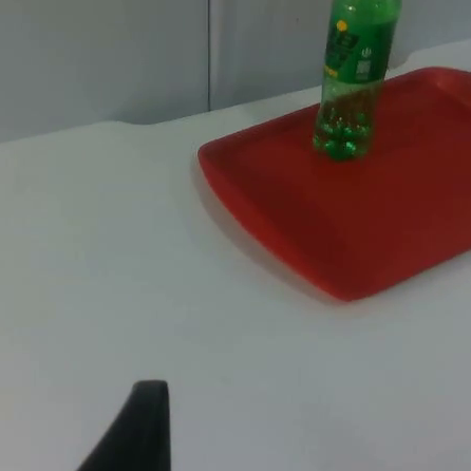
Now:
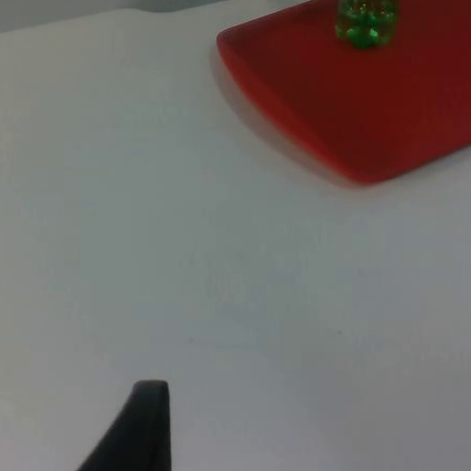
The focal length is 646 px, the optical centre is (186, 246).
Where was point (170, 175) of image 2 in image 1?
[152, 295]
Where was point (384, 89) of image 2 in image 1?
[363, 203]
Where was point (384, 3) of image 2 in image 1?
[360, 117]
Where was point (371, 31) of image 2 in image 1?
[347, 144]
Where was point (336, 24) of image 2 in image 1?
[314, 138]
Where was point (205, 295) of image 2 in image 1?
[188, 429]
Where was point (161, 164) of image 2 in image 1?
[142, 283]
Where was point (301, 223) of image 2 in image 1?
[285, 347]
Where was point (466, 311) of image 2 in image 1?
[456, 444]
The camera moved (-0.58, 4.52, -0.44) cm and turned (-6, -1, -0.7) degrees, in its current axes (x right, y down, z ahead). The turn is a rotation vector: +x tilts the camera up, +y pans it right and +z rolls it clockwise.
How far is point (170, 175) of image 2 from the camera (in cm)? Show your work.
Same point in image 1: (152, 295)
Lens distortion: small
With the camera's turn undone = (152, 295) rotated by (6, 1, 0.7) degrees = (163, 227)
Shift in y = 227 - 175 = 52 px
Pixels from centre = 227 - 246 = -19 px
Depth = (focal length * move down - pixels from centre * move ahead) / shift = (646 * 4.52 - (-19) * (-0.44)) / 52 = (2919.92 - 8.36) / 52 = 2911.56 / 52 = 56.0 cm
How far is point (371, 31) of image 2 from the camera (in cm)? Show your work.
Same point in image 1: (347, 144)
Lens distortion: small
With the camera's turn undone = (347, 144) rotated by (6, 1, 0.7) degrees = (364, 75)
Shift in y = 75 - 31 = 44 px
Pixels from centre = 75 - 246 = -171 px
Depth = (focal length * move down - pixels from centre * move ahead) / shift = (646 * 4.52 - (-171) * (-0.44)) / 44 = (2919.92 - 75.24) / 44 = 2844.68 / 44 = 64.7 cm
